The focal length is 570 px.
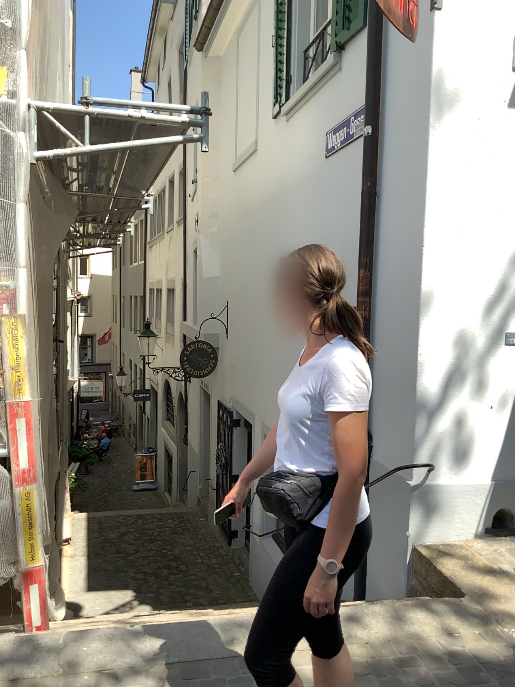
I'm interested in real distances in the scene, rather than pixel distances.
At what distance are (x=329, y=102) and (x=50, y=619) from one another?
4118 mm

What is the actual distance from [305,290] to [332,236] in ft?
9.80

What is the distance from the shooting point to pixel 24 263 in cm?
333

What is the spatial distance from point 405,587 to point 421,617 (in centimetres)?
89

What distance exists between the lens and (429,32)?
128 inches

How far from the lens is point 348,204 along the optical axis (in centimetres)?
432

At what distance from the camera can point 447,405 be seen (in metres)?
3.44

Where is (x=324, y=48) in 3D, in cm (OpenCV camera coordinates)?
(52, -232, 452)

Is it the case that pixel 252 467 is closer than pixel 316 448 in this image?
No

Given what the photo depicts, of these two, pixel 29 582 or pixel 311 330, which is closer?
pixel 311 330

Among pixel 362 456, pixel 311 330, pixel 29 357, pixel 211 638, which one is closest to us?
pixel 362 456

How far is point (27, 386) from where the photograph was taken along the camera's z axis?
10.9 feet

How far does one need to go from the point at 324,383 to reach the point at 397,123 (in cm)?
268

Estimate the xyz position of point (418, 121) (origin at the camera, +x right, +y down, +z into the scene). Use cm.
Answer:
(94, -130, 337)

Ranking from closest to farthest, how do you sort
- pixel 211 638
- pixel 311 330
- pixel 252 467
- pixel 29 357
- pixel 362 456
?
pixel 362 456 < pixel 311 330 < pixel 252 467 < pixel 211 638 < pixel 29 357

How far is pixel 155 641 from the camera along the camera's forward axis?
94.9 inches

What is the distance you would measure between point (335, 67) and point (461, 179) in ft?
5.53

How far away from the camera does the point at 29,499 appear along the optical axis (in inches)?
133

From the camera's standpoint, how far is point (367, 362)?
4.77ft

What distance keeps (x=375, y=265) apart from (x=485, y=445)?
1.33 metres

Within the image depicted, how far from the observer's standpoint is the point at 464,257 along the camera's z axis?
3367mm

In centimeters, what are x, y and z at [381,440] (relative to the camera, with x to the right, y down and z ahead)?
(82, 66, 384)
